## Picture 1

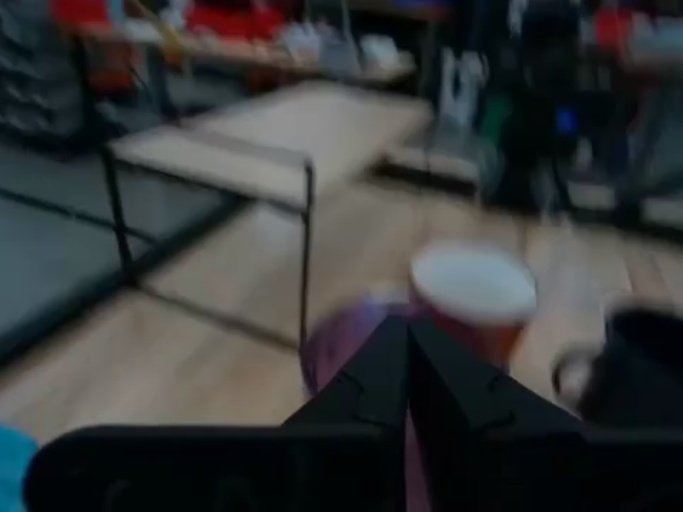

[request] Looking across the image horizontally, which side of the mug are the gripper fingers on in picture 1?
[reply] left
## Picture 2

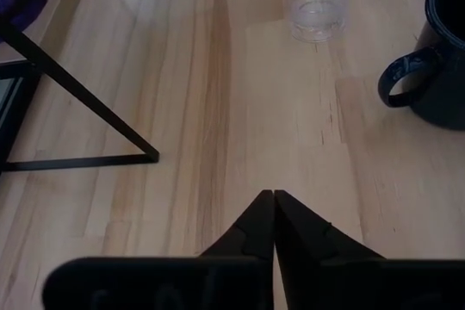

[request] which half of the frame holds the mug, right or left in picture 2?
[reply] right
